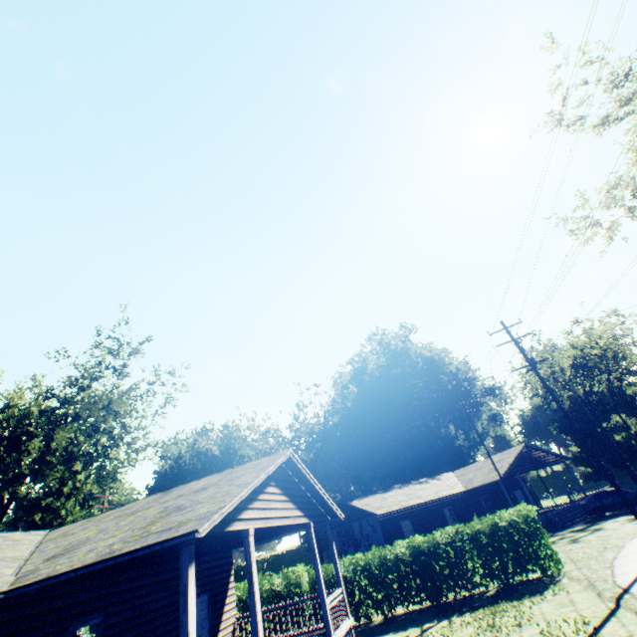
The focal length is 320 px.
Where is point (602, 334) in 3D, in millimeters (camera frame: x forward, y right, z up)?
(36312, 32398, -1872)

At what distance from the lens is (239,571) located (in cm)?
6400

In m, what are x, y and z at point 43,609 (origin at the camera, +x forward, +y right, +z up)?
(7.75, -6.70, -7.09)

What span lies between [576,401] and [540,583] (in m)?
33.4

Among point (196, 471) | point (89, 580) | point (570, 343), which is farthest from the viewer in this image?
point (196, 471)

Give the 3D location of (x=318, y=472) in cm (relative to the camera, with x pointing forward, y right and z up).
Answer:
(6925, -11, -3343)

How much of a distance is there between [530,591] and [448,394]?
44.5m

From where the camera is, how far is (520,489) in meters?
34.2

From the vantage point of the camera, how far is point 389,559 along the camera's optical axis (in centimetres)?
1623

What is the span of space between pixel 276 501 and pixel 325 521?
5.53 meters

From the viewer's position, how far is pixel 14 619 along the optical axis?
23.6 ft

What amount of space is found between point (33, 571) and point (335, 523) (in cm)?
3159

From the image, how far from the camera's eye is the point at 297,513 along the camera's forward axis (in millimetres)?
11578

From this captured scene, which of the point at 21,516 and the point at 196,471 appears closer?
the point at 21,516

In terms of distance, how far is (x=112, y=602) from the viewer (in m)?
9.31

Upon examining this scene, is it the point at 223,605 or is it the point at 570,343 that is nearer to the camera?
the point at 223,605

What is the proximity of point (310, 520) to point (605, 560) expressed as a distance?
13354 millimetres

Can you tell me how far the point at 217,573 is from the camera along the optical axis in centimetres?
1375

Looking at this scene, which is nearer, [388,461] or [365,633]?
[365,633]

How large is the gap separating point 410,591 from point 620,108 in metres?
25.3

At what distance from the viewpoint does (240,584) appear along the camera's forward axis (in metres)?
18.8

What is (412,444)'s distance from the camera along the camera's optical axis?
4469cm

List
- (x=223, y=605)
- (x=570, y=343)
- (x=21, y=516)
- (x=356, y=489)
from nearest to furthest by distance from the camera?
(x=223, y=605), (x=21, y=516), (x=570, y=343), (x=356, y=489)
